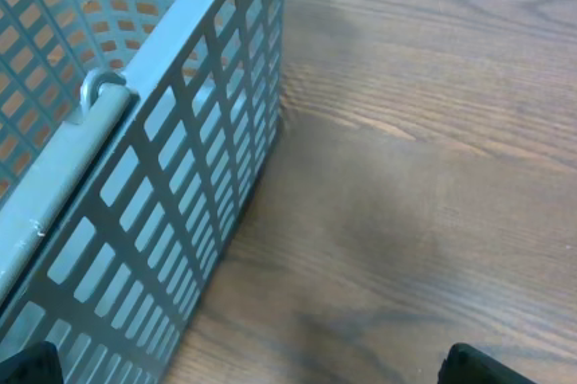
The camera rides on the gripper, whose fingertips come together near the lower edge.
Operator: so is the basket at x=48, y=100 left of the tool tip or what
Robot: Yep.
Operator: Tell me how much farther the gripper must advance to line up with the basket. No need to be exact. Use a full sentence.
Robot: Only counting the approach direction, the basket is forward of the fingertip plane by 38 centimeters.
